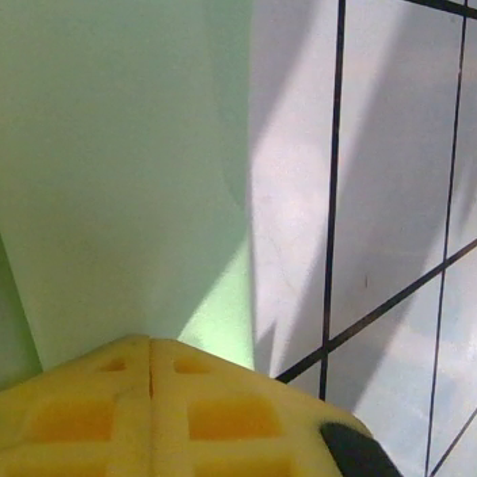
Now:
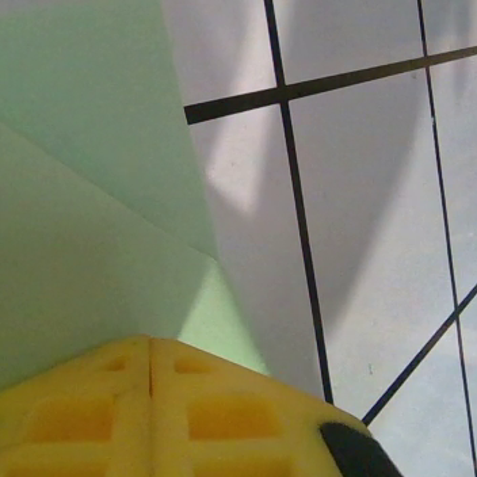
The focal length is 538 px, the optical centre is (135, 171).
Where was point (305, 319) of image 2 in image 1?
[322, 205]
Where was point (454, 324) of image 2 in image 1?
[440, 275]
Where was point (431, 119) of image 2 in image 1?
[458, 70]
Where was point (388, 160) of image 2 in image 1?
[416, 89]
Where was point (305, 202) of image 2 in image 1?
[343, 92]
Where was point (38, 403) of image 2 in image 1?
on the gripper
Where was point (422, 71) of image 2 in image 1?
[460, 18]
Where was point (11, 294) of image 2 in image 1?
[82, 44]
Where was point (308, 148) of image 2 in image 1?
[354, 40]
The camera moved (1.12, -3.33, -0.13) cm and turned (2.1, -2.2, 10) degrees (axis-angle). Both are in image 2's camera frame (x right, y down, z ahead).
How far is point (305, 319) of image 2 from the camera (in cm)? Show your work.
Same point in image 1: (322, 205)
Lens distortion: small
Without the rotation = (322, 205) rotated by (-2.1, 2.2, -10) degrees = (351, 190)
Parallax in y = 190 − 319 = -129 px
Pixels from centre = 190 − 171 = 19 px
Depth = (focal length × move down − pixels from centre × move ahead) ÷ parallax = (538 × (-3.33) − 19 × (-0.13)) ÷ (-129) = (-1791.54 − (-2.47)) ÷ (-129) = -1789.07 ÷ (-129) = 13.9 cm
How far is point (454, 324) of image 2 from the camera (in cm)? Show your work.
Same point in image 1: (440, 275)
Lens distortion: small
Without the rotation = (440, 275) rotated by (-2.1, 2.2, -10) degrees = (486, 240)
Parallax in y = 240 − 324 = -84 px
Pixels from centre = 240 − 171 = 69 px
Depth = (focal length × move down − pixels from centre × move ahead) ÷ parallax = (538 × (-3.33) − 69 × (-0.13)) ÷ (-84) = (-1791.54 − (-8.97)) ÷ (-84) = -1782.57 ÷ (-84) = 21.2 cm
